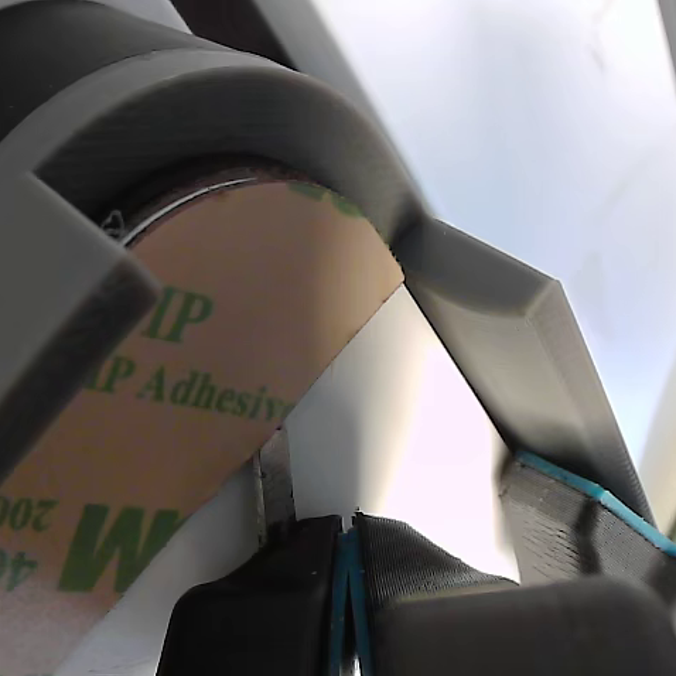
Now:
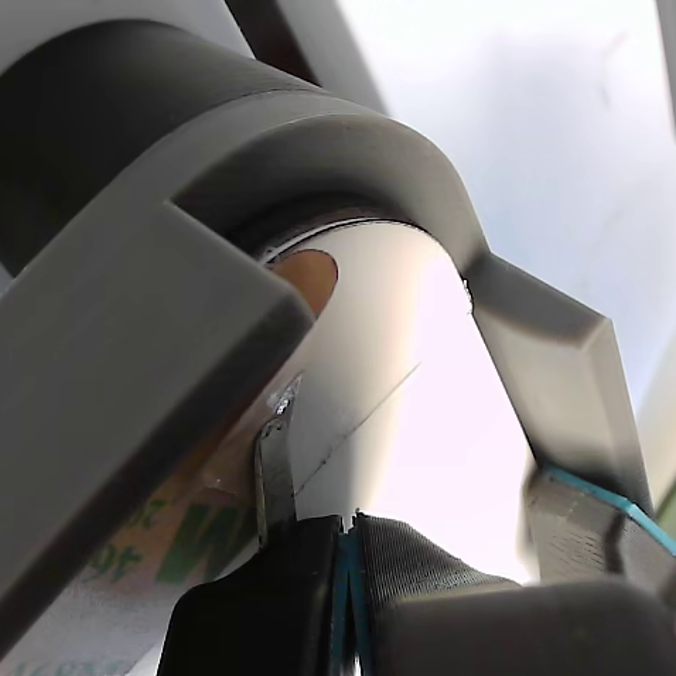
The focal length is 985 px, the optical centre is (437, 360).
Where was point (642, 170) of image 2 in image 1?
[646, 138]
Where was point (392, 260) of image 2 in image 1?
[298, 226]
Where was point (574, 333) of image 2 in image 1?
[519, 298]
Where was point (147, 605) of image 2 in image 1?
[53, 616]
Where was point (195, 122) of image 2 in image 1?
[70, 89]
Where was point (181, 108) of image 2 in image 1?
[64, 77]
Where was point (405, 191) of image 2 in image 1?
[311, 149]
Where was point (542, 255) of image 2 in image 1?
[542, 231]
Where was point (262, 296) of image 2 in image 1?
[96, 265]
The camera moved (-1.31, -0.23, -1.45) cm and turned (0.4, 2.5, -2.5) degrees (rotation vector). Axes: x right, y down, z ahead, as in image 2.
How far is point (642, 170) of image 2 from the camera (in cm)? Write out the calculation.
Match in image 1: (646, 138)
Lens distortion: too large to triangulate
Depth ~ 33.8 cm
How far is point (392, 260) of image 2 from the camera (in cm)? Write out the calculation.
Match in image 1: (298, 226)
Lens distortion: small
Corrected for the turn = (298, 226) rotated by (-0.4, -2.5, 2.5) degrees = (260, 225)
Parallax in x = 260 - 392 = -132 px
Pixels from centre = 260 - 437 = -177 px
Depth = (focal length * move right - pixels from centre * move ahead) / parallax = (985 * (-1.31) - (-177) * (-1.45)) / (-132) = (-1290.35 - 256.65) / (-132) = -1547 / (-132) = 11.7 cm
